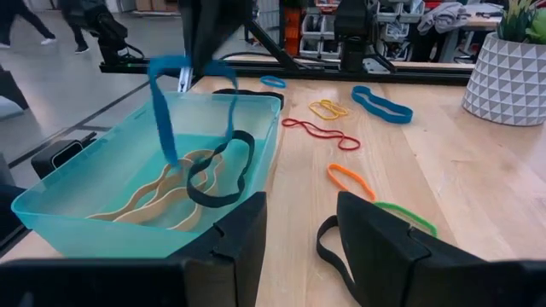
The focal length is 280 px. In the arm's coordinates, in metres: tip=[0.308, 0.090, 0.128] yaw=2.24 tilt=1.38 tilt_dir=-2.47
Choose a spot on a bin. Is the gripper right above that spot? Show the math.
Bin: at (102, 201)
Where the gripper would land: below the image
Error right in the image ≈ -0.206 m
Error up in the image ≈ 0.148 m
Image right, in the arm's axes = (cos(yaw), sin(yaw)) = (cos(2.24), sin(2.24)) = (-0.620, 0.784)
Image up, in the arm's axes = (-sin(yaw), cos(yaw)) = (-0.784, -0.620)
Move = error right × image right + error up × image up = -0.206 × (-0.620, 0.784) + 0.148 × (-0.784, -0.620) = (0.012, -0.253) m
Target = tip + move = (0.308, 0.090) + (0.012, -0.253) = (0.320, -0.163) m
Length of the move = √(0.012² + (-0.253)²) = 0.253 m
Lined up (within 0.02 m)? 0.253 ≥ 0.02, so no
